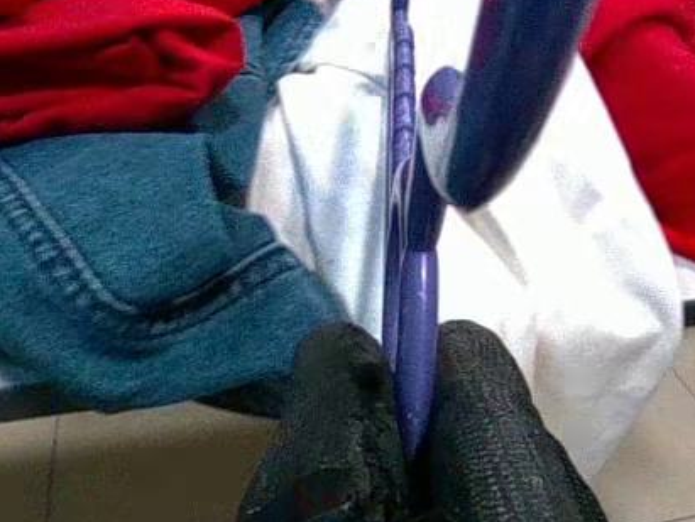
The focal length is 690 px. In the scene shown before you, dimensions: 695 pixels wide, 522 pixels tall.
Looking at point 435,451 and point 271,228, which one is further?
point 271,228

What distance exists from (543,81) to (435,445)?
3.9 centimetres

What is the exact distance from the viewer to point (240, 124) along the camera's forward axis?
249mm

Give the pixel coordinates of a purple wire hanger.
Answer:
(528,59)

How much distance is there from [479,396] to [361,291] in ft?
0.524

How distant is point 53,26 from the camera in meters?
0.201

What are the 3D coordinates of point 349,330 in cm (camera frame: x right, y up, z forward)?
(0.0, -0.8, 8.1)

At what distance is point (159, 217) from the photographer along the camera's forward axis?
0.183 meters

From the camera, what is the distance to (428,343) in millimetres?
79

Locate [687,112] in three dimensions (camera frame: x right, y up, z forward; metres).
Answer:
(0.152, 0.066, 0.308)

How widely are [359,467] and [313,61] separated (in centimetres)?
24.3

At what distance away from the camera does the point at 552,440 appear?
0.225 ft

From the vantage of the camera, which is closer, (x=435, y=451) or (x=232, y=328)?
(x=435, y=451)

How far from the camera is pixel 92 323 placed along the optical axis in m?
0.175

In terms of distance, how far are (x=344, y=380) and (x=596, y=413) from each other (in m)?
0.233

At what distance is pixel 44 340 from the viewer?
17.5 cm

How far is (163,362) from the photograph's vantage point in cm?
18.0

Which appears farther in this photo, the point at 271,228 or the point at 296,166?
the point at 296,166
